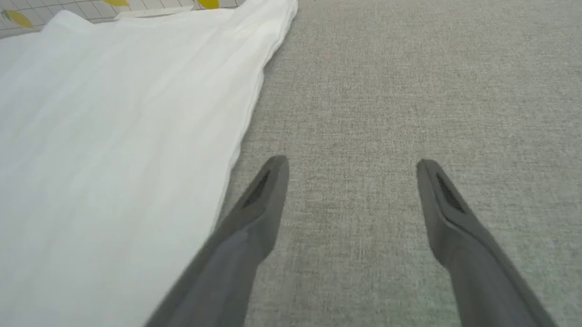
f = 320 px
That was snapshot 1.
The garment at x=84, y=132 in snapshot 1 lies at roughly 7.5 inches from the camera.
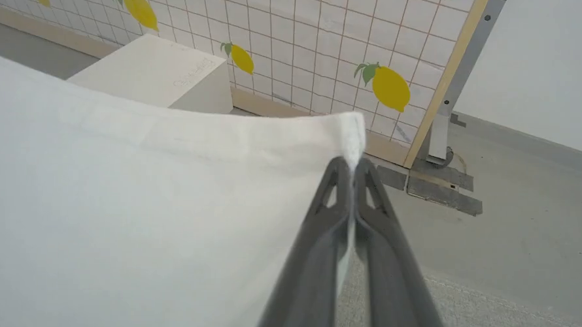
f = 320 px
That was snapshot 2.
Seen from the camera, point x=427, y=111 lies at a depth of 22.4 inches.
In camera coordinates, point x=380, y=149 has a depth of 27.1 inches.
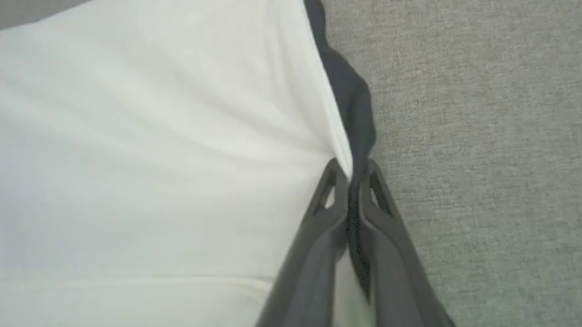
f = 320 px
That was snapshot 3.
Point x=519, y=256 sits 4.1 inches from the camera.
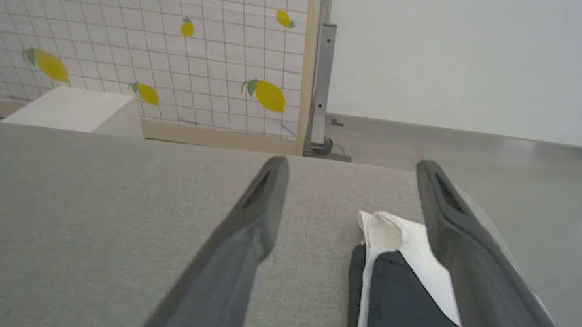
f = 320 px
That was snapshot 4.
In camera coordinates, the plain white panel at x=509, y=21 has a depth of 30.0 inches.
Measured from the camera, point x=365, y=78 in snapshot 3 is 5.1 inches away.
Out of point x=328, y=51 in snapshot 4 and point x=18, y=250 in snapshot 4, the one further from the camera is point x=328, y=51 in snapshot 4.
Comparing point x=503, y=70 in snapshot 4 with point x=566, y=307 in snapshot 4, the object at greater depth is point x=503, y=70 in snapshot 4.
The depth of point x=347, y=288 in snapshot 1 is 4.5 inches.
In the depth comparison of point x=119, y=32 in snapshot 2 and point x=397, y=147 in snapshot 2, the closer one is point x=397, y=147 in snapshot 2.
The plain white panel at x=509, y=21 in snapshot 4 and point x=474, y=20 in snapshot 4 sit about 3.8 inches from each other.
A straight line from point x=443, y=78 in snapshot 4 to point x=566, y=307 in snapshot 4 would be 25.1 inches long.
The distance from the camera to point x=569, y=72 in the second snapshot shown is 21.8 inches.
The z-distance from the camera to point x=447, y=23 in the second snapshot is 17.6 inches.
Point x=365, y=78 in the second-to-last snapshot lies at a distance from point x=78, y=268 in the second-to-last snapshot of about 6.1 inches.
